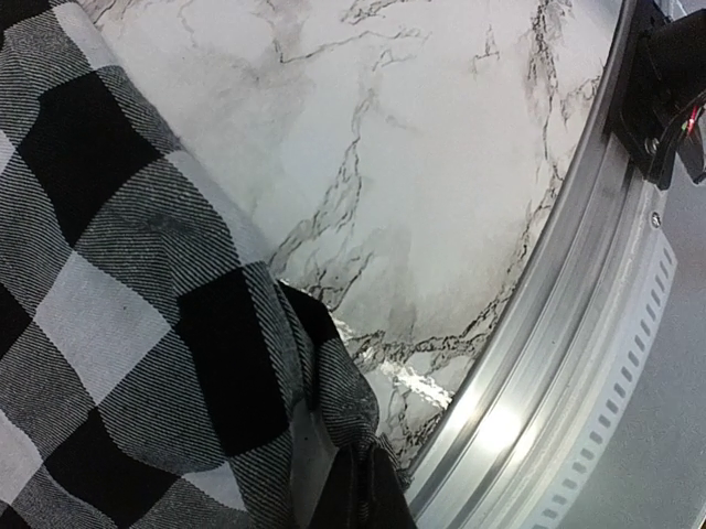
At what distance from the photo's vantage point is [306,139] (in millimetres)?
120

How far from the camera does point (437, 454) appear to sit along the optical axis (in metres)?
0.139

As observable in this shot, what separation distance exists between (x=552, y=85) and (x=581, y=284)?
10.2 cm

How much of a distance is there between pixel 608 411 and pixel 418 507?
0.417 feet

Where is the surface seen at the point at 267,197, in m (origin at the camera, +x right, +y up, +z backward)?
(-0.030, 0.024, -0.117)

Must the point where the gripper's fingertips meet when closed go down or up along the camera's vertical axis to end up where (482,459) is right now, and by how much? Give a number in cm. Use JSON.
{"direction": "down", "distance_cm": 3.1}

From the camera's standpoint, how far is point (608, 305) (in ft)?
0.558

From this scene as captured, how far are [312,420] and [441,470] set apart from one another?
0.212 ft

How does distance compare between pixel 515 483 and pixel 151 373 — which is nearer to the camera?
pixel 151 373

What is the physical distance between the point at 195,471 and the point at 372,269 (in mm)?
94

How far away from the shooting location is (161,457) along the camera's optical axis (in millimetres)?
102

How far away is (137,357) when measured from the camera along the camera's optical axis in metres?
0.101

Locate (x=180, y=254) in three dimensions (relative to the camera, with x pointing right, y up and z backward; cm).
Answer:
(-5.5, 0.6, -10.5)

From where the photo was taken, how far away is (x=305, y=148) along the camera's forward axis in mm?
120

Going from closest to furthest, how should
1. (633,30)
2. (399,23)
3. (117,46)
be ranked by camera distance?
(117,46), (399,23), (633,30)

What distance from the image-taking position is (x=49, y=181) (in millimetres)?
88

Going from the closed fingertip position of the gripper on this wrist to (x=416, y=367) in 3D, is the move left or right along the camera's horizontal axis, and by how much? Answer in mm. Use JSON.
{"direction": "right", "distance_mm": 20}

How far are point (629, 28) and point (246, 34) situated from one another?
267 mm

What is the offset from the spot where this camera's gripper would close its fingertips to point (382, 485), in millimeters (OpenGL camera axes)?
(4, 7, 21)

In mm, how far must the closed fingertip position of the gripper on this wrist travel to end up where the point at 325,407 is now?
26

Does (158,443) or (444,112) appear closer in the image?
(158,443)

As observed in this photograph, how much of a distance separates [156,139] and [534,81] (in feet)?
0.542

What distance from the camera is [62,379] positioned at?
9.2cm

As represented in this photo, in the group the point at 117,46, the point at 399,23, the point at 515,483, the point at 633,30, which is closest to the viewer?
the point at 117,46

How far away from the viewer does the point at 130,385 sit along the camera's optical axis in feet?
0.328

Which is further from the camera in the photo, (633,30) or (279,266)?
(633,30)

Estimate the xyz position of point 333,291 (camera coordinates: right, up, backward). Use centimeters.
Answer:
(-0.9, -0.6, -12.4)
